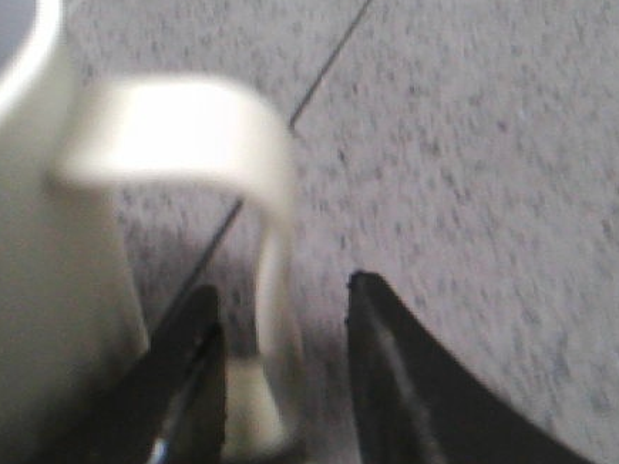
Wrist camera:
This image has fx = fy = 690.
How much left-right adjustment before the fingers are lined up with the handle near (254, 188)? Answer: 5 mm left
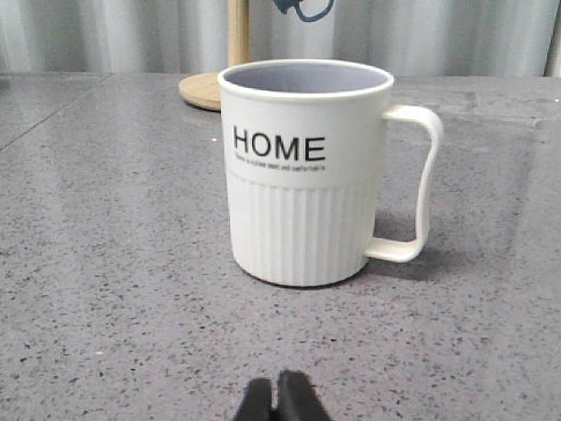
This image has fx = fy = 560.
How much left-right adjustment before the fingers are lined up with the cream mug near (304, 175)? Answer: 10 mm right
